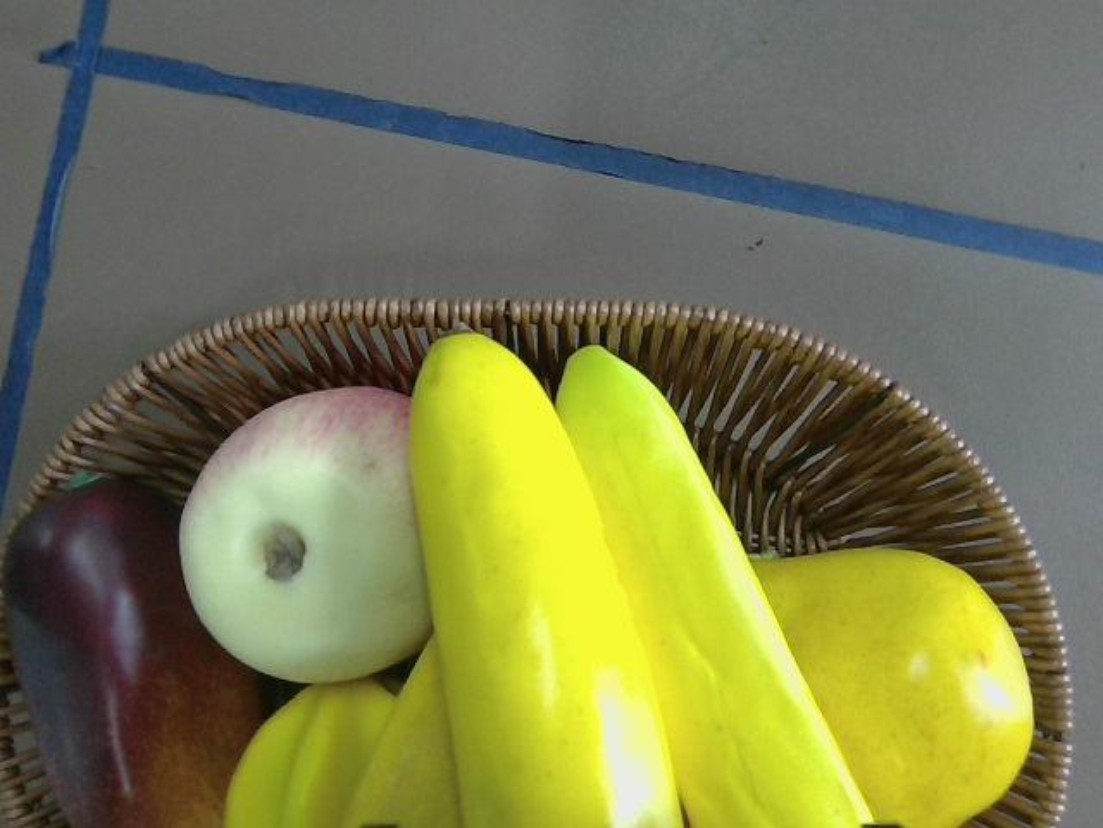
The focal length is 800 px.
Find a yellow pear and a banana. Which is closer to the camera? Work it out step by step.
Yellow pear: pixel (909, 656), depth ≈ 18.5 cm
Banana: pixel (548, 689), depth ≈ 15.2 cm
Compare the depths: 15.2 < 18.5
Answer: banana
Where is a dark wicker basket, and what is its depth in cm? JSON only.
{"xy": [824, 457], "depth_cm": 24.1}
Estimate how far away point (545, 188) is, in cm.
26.6
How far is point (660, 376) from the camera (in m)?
0.238
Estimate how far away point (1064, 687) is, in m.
0.213
